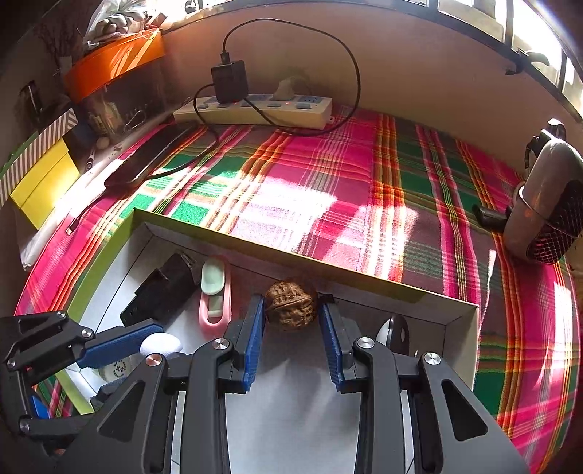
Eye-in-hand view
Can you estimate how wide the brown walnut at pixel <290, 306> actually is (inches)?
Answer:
It measures about 1.1 in.
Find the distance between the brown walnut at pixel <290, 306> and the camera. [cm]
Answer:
Maybe 10.8 cm.
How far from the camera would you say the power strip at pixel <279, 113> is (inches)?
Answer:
Approximately 10.2 in.
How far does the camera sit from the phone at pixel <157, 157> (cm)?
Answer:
About 23.1 cm from the camera.
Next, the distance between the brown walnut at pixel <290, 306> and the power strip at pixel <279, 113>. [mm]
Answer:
approx 253 mm
